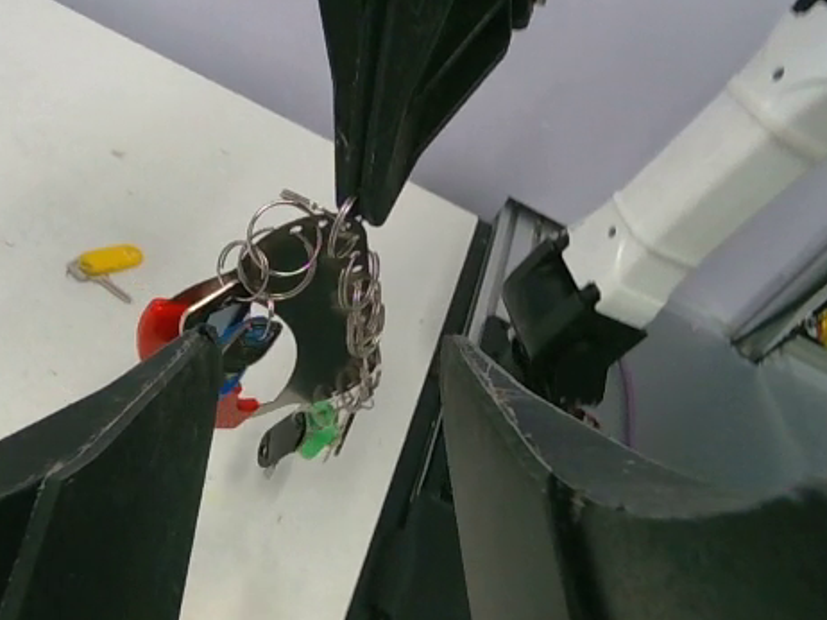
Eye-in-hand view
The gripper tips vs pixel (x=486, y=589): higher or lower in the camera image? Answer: The gripper tips are higher in the camera image.
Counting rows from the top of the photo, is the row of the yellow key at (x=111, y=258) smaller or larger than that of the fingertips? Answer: The row number is smaller for the yellow key at (x=111, y=258).
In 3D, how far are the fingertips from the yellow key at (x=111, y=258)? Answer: Measured from the fingertips, the yellow key at (x=111, y=258) is 402 mm away.
